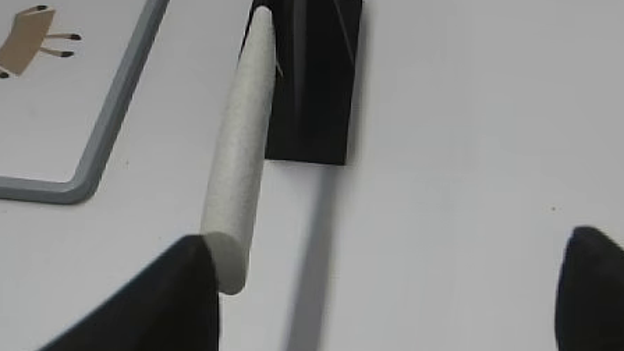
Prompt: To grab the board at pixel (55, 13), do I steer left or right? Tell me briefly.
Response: I'd say left.

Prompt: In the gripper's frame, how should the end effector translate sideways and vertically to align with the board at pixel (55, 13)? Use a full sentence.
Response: The gripper should go 21.9 cm to the left and 3.8 cm down.

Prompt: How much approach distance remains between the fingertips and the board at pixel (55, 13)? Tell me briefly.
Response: 36.3 cm in the pointing direction.

